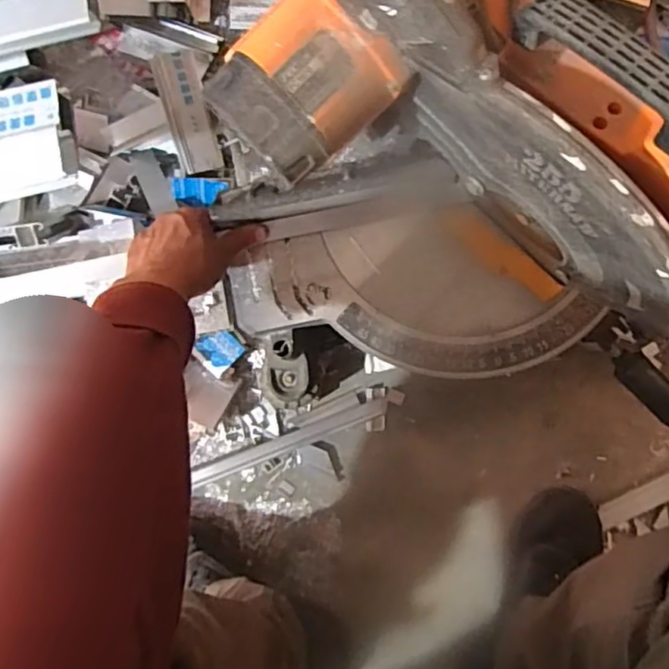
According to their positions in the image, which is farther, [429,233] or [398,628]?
[398,628]

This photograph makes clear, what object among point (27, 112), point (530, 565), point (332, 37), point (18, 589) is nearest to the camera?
point (18, 589)

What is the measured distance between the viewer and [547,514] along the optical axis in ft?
2.22

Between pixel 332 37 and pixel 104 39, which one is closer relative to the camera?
pixel 332 37

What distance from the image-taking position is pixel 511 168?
0.39m

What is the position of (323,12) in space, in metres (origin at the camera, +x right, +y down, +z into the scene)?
(-0.006, -0.213, 0.373)

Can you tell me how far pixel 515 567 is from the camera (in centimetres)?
68.2

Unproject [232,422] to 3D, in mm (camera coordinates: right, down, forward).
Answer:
(-117, 99, 746)

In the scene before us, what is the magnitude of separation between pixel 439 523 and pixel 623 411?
0.844 feet

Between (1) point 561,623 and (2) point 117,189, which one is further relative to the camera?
(2) point 117,189

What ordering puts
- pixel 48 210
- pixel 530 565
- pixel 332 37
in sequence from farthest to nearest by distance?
pixel 48 210, pixel 530 565, pixel 332 37

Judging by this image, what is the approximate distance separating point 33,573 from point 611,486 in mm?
630

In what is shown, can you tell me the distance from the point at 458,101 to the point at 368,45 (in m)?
0.07

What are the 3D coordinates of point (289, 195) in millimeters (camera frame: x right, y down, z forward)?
(-39, -128, 533)

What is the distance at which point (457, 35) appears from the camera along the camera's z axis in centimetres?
32.7

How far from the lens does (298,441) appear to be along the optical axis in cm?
74.0

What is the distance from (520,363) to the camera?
0.58 metres

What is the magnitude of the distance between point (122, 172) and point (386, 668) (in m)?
0.66

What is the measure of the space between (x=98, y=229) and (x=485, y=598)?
0.61 meters

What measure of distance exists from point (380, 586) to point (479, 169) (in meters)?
0.53

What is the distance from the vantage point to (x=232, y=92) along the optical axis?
15.17 inches

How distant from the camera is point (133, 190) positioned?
71.7 centimetres

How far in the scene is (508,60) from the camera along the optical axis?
0.38 meters
